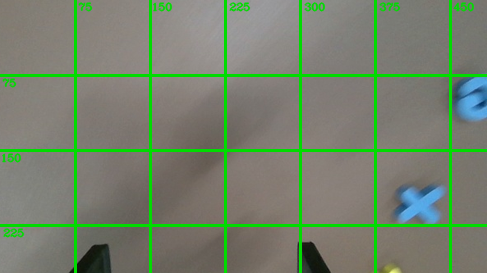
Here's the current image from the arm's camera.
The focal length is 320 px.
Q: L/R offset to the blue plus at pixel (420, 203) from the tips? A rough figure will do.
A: right by 0.15 m
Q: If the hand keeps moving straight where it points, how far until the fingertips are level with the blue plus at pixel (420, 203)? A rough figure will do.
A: 0.07 m
